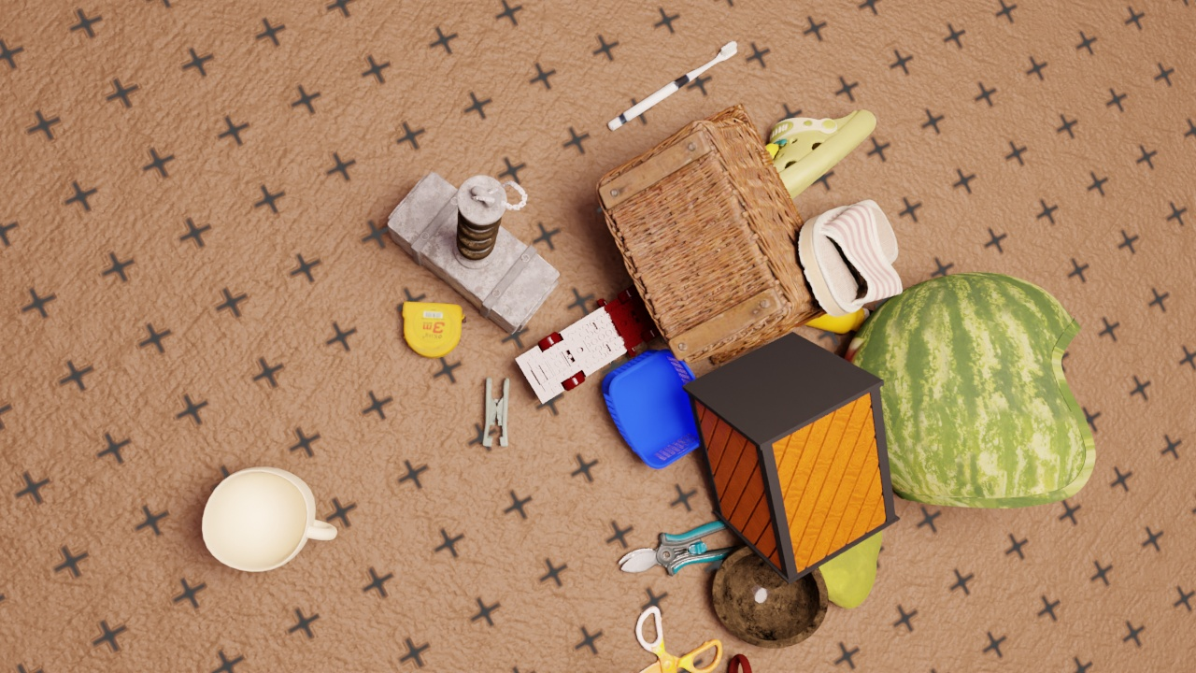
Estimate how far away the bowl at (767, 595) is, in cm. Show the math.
Edge pixels: (713, 580), (824, 617)
True size ≈ 12.9 cm
Size in the image = √((824 − 713)² + (617 − 580)²) = 117 px
Focal length ≈ 860 px
Depth = focal length × true size ÷ size in the image = 860 × 12.9 ÷ 117 = 94.8 cm
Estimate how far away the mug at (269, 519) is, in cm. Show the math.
Edge pixels: (201, 530), (337, 530)
True size ≈ 13.3 cm
Size in the image = 337 − 201 = 136 px
Depth = focal length × true size ÷ size in the image = 860 × 13.3 ÷ 136 = 84.1 cm
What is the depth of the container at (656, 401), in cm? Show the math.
Edge pixels: (628, 360), (685, 455)
True size ≈ 12.0 cm
Size in the image = √((685 − 628)² + (455 − 360)²) = 111 px
Depth = focal length × true size ÷ size in the image = 860 × 12.0 ÷ 111 = 93.0 cm
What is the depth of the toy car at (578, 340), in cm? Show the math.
Edge pixels: (526, 379), (646, 310)
True size ≈ 15.1 cm
Size in the image = √((646 − 526)² + (379 − 310)²) = 138 px
Depth = focal length × true size ÷ size in the image = 860 × 15.1 ÷ 138 = 94.1 cm
